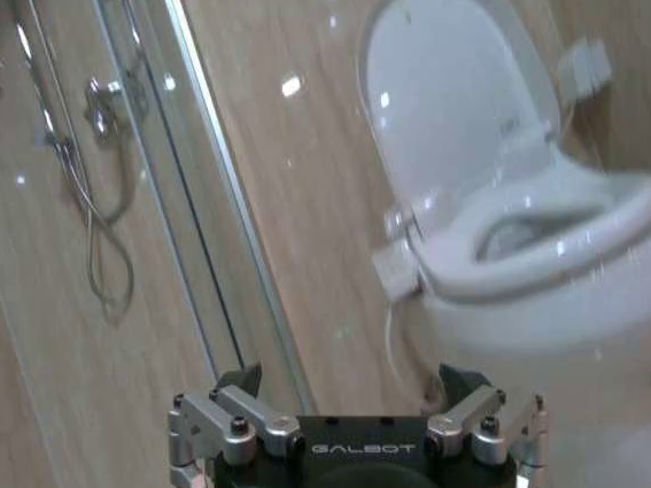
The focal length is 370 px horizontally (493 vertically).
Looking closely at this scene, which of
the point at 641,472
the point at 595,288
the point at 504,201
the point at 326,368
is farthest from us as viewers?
the point at 326,368

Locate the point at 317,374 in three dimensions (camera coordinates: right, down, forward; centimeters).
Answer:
(-2.5, 31.0, 117.7)

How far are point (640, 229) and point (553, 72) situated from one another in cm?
85.2

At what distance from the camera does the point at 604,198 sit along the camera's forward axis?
608 millimetres

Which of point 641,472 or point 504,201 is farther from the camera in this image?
point 504,201

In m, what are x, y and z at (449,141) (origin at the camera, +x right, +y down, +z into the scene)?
(0.298, -0.184, 0.892)

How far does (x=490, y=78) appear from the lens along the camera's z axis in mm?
897

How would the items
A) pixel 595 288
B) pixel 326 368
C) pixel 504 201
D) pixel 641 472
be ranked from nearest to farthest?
pixel 595 288 < pixel 641 472 < pixel 504 201 < pixel 326 368

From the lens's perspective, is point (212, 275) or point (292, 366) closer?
point (212, 275)

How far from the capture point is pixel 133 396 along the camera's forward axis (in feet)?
3.977

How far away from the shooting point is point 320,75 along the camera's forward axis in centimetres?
121.7

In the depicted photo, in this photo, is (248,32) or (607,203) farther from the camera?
(248,32)

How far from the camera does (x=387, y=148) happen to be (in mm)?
860

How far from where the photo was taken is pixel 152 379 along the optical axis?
121.0cm

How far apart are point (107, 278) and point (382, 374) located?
92.8 centimetres

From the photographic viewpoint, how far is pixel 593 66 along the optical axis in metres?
1.013

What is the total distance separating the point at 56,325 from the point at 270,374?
726mm

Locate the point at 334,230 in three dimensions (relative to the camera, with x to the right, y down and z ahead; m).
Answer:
(0.029, -0.034, 1.192)

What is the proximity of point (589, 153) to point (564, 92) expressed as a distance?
0.182 meters

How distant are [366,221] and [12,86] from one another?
4.043 feet

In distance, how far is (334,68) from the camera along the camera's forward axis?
121.4cm

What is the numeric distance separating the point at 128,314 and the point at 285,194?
59.4 centimetres

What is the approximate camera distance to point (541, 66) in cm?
83.3
